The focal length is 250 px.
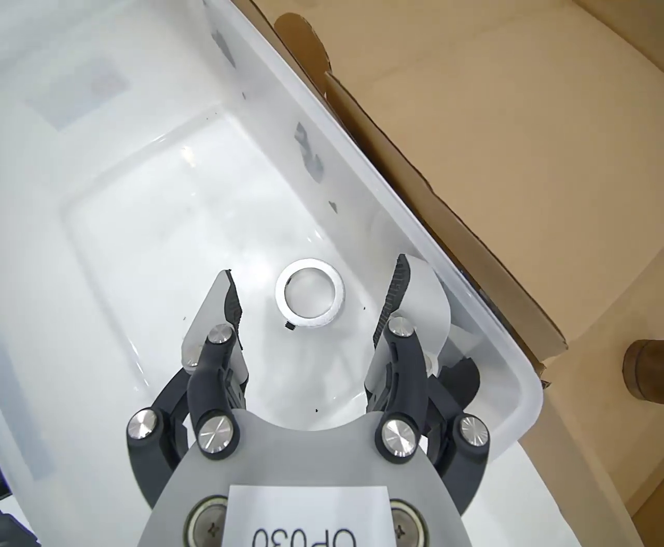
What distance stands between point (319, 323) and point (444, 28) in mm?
259

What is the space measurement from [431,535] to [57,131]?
0.36 meters

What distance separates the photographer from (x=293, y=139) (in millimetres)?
153

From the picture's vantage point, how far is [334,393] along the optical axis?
0.18 metres

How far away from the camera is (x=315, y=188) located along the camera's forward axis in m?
0.17

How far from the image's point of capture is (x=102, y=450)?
0.17 meters

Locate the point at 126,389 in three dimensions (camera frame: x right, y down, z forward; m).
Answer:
(-0.138, 0.087, 0.180)

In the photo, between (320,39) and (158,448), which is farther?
(320,39)

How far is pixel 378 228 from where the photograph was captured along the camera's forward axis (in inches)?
4.97

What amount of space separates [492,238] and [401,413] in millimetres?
127

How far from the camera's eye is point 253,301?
18.9cm

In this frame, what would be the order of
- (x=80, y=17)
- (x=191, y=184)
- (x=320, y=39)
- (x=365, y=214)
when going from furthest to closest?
(x=80, y=17) → (x=191, y=184) → (x=320, y=39) → (x=365, y=214)

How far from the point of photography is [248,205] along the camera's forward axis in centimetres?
20.1

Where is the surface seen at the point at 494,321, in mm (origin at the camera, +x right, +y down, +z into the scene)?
(70, 20, 96)

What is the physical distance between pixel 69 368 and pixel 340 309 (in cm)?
20.6

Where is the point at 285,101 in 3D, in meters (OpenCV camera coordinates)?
(-0.017, -0.089, 0.129)

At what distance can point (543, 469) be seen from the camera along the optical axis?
16.0 cm

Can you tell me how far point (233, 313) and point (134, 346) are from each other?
134 mm

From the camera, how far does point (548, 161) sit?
0.510ft

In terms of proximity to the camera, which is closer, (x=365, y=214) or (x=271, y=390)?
(x=365, y=214)

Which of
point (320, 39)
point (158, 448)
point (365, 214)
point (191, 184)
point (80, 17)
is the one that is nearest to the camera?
point (158, 448)

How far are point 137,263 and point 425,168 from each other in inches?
8.68

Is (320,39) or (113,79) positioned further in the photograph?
(113,79)
